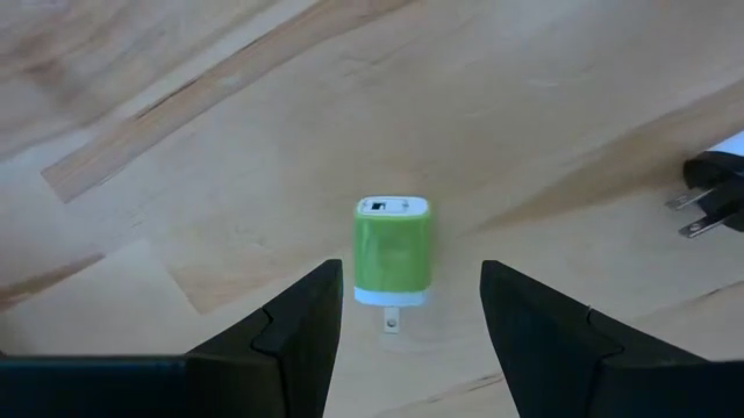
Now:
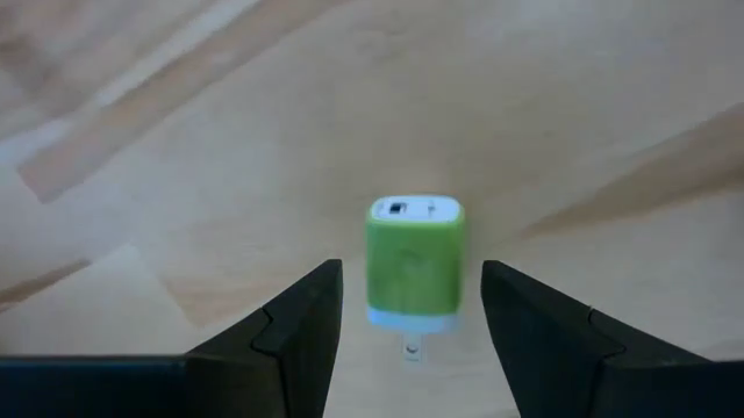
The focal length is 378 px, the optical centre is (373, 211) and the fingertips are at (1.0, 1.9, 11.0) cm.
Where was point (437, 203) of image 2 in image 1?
[410, 201]
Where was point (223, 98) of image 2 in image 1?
[231, 112]
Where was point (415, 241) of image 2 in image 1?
[394, 232]
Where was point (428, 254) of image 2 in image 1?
[404, 243]
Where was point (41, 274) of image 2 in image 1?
[57, 268]
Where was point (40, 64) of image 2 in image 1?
[69, 82]
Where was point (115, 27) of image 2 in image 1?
[139, 52]
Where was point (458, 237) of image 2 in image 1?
[428, 228]
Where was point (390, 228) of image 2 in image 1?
[372, 221]
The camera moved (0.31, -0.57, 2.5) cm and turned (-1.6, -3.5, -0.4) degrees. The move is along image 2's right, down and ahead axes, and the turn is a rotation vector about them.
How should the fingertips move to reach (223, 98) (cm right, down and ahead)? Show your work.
Same point in image 1: (231, 112)
Lens distortion: small
Corrected for the turn = (231, 112) rotated by (1.6, 3.5, 0.4) degrees = (257, 102)
Shift in x = 257 - 223 = 34 px
Pixels from centre = 257 - 373 = -116 px
Depth = (focal length · move right - pixels from centre · move ahead) / shift = (378 · 0.31 - (-116) · 2.5) / 34 = (117.18 - (-290)) / 34 = 407.18 / 34 = 12.0 cm
Right of the camera = (x - centre x) · depth / focal length = (223 - 373) · 12.0 / 378 = -4.8 cm
Down from the camera = (y - centre y) · depth / focal length = (98 - 211) · 12.0 / 378 = -3.6 cm
Offset = (right, down, depth) - fingertips = (-4.8, -3.6, 12.0) - (1.0, 1.9, 11.0) = (-5.8, -5.5, 1.0) cm
Between the fingers? no
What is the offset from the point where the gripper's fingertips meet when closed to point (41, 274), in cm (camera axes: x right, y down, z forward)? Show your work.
Same point in image 1: (57, 268)
Lens distortion: small
Corrected for the turn = (57, 268) rotated by (1.6, 3.5, 0.4) degrees = (95, 253)
Shift in x = 95 - 41 = 54 px
Pixels from centre = 95 - 373 = -278 px
Depth = (focal length · move right - pixels from centre · move ahead) / shift = (378 · 0.31 - (-278) · 2.5) / 54 = (117.18 - (-695)) / 54 = 812.18 / 54 = 15.0 cm
Right of the camera ≈ -13.4 cm
Down from the camera ≈ 2.5 cm
Offset = (right, down, depth) - fingertips = (-13.4, 2.5, 15.0) - (1.0, 1.9, 11.0) = (-14.4, 0.6, 4.0) cm
Between the fingers? no
